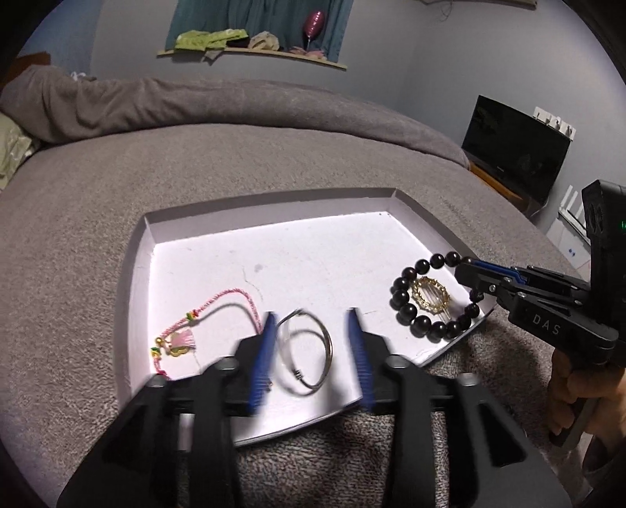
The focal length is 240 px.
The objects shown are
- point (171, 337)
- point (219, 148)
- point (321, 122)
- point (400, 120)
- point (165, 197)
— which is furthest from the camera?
point (400, 120)

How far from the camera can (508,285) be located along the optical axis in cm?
12.0

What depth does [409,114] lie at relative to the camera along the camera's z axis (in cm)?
192.2

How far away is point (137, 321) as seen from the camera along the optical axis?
123mm

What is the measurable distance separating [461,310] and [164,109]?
0.73 meters

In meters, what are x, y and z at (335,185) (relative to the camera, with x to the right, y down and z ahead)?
(0.033, -0.110, 0.352)

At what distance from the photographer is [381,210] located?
30.0 centimetres

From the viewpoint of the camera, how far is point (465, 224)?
347 millimetres

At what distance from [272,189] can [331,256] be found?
0.14m

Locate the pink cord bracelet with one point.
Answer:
(204,332)

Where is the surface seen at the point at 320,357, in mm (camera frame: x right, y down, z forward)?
(5, 64, 147)

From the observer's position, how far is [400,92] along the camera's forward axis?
1.92m

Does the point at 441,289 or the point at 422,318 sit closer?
the point at 422,318

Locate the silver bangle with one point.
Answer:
[307, 350]

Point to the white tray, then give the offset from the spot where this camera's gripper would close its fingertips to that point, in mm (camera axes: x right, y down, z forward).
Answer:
[250, 203], offset (-59, -86, 88)

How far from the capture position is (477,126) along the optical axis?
45.14 inches

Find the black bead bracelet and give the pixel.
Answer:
(422,325)

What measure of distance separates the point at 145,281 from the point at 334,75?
7.551ft

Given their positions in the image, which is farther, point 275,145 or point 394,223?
point 275,145

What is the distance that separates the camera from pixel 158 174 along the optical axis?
0.972 feet

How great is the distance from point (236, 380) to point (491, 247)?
39.7 centimetres
